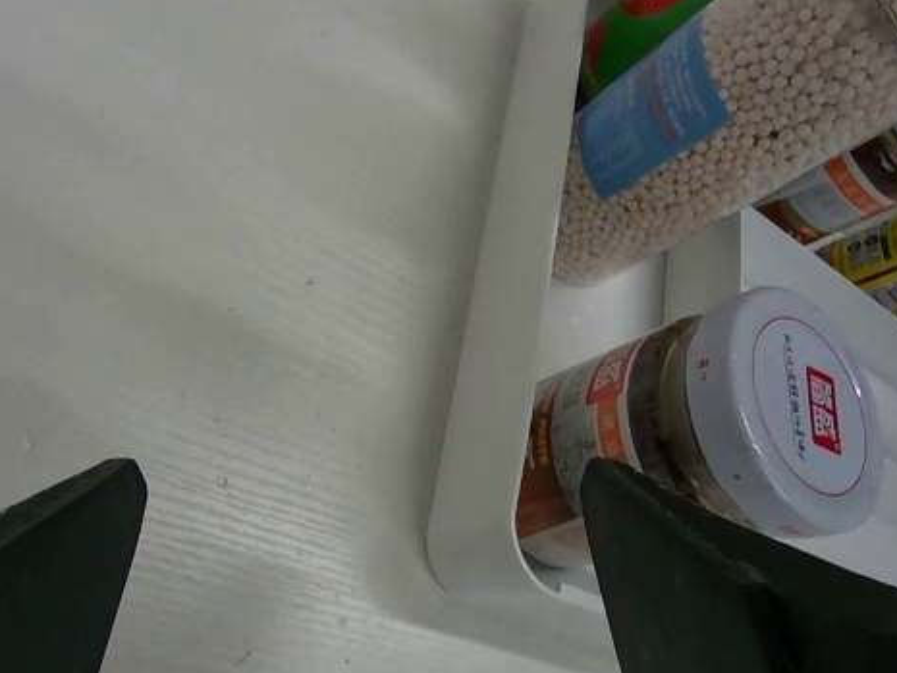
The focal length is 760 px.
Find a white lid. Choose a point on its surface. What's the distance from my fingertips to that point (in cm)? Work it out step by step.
Where the fingertips would meet: at (359, 476), depth ≈ 14.9 cm
White lid: at (780, 402), depth ≈ 17.2 cm
Forward = object depth − fingertip depth = 17.2 − 14.9 = 2.3 cm
Right of the fingertips ≈ 9.6 cm
Down from the fingertips ≈ -1.4 cm
Distance = √(forward² + right² + down²) = √(2.3² + 9.6² + (-1.4)²) = 10.0 cm
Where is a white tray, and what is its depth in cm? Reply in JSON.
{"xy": [533, 324], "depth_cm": 22.0}
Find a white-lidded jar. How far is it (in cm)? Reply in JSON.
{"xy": [737, 405], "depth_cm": 16.5}
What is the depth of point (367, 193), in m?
0.26
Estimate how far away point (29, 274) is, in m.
0.19
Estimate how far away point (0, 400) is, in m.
0.18
